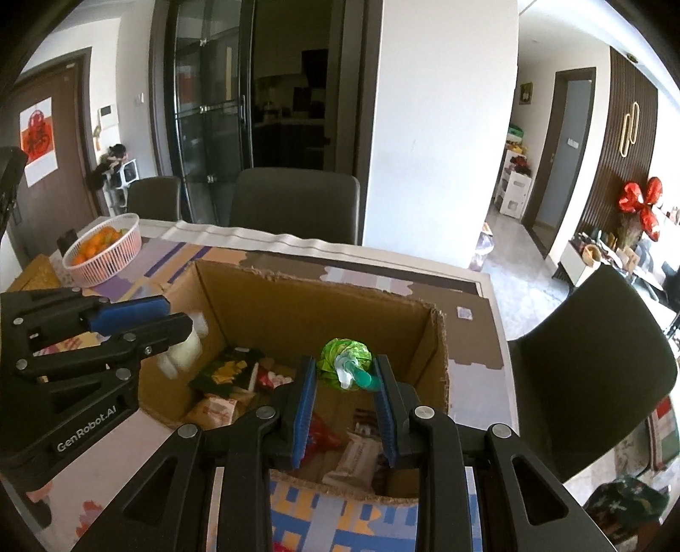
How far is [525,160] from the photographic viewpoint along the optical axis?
242.8 centimetres

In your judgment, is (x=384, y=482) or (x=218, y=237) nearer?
(x=384, y=482)

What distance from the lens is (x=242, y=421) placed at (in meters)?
0.068

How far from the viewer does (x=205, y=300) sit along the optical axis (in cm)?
25.1

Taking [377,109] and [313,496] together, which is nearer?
[313,496]

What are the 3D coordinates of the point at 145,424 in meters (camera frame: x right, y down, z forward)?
(-0.246, 0.164, 0.224)

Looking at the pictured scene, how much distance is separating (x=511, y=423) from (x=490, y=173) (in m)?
1.094

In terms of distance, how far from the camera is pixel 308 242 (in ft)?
1.786

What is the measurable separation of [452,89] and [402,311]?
1106 mm

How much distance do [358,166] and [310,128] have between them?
83.17 inches

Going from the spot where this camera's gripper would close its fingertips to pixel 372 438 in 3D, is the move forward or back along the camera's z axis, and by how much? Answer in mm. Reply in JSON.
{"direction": "forward", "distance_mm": 81}

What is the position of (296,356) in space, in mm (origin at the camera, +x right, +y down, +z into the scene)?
(-54, 71, 284)

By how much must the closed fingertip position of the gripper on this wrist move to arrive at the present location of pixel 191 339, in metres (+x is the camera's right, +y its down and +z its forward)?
(-0.094, -0.008, 0.009)

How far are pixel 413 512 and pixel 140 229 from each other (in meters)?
0.902

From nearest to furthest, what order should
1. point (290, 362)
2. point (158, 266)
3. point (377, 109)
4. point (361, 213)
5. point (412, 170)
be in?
point (290, 362)
point (158, 266)
point (377, 109)
point (412, 170)
point (361, 213)

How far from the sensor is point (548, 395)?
0.463m

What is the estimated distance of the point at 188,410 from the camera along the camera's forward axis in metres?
0.231

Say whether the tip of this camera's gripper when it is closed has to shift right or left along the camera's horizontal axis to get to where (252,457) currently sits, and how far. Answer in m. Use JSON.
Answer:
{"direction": "left", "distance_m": 0.024}

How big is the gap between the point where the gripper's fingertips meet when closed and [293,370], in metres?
0.192

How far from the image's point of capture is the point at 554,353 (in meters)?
0.477

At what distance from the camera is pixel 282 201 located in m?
0.641

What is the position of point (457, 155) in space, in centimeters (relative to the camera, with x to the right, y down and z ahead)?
(49.7, -60.5, 96.2)

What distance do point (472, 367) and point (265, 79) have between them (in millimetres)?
3842

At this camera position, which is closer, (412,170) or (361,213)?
(412,170)

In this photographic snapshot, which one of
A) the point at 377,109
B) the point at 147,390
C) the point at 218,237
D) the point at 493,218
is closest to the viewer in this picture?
the point at 147,390

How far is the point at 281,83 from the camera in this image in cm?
251.9

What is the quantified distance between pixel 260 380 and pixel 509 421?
0.309 meters
